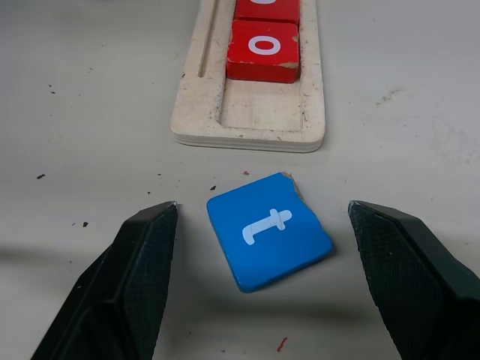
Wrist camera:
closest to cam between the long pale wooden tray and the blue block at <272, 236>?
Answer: The blue block, it seems.
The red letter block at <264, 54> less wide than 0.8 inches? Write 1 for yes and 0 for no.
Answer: 0
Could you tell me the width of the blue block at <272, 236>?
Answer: Approximately 1.2 inches.
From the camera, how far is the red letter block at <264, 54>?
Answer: It's 5.0 inches away.
